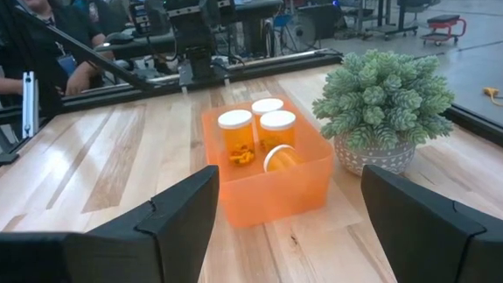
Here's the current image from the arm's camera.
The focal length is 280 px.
Query: To pick up the plant, how wide is it across? Tell me briefly.
Result: Probably around 0.103 meters.
Query: What does the pill bottle seen at 234,120 measure across? Tell me briefly.
Result: It measures about 0.037 meters.
Query: In the real world, how long is the pill bottle seen at 234,120? Tell me briefly.
Result: About 0.073 meters.
